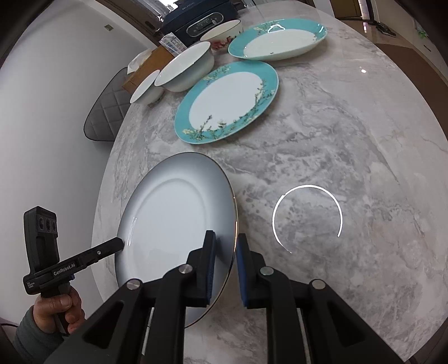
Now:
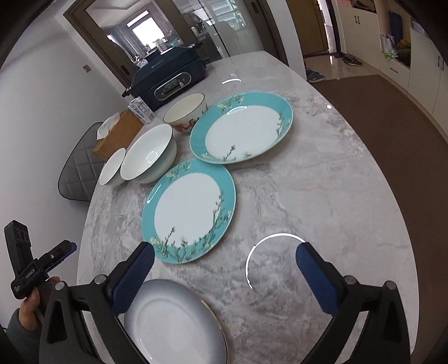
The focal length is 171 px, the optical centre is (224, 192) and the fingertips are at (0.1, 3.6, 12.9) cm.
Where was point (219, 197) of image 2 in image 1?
[261, 84]
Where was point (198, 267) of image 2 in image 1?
[237, 146]
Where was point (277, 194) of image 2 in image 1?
[319, 82]
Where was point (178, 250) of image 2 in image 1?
[215, 132]
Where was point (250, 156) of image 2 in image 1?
[290, 53]
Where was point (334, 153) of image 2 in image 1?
[369, 63]
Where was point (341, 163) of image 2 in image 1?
[376, 70]
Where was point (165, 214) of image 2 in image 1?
[202, 108]
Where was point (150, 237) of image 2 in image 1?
[183, 129]
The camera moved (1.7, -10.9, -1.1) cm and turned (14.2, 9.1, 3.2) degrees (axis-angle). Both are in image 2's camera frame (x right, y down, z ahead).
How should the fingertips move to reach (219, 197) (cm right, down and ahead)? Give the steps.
Same point in image 1: (261, 84)
Lens distortion: too large to triangulate
Estimated depth ≈ 25.7 cm
Right of the camera = (x − centre x) × depth ÷ focal length = (219 − 224) × 25.7 ÷ 171 = -0.8 cm
Down from the camera = (y − centre y) × depth ÷ focal length = (197 − 192) × 25.7 ÷ 171 = 0.8 cm
From the fingertips = (right, down, depth) − fingertips = (-0.8, 0.8, 25.7) − (0.1, 3.6, 12.9) = (-0.9, -2.8, 12.8) cm
If I closed now, would that point be between the fingertips? no
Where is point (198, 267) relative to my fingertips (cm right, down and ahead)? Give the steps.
Same point in image 1: (237, 146)
Lens distortion: too large to triangulate
Estimated depth ≈ 22.0 cm
Right of the camera ≈ -3.7 cm
Down from the camera ≈ 10.5 cm
From the fingertips = (right, down, depth) − fingertips = (-3.7, 10.5, 22.0) − (0.1, 3.6, 12.9) = (-3.8, 6.9, 9.1) cm
If I closed now, would that point be between the fingertips? no
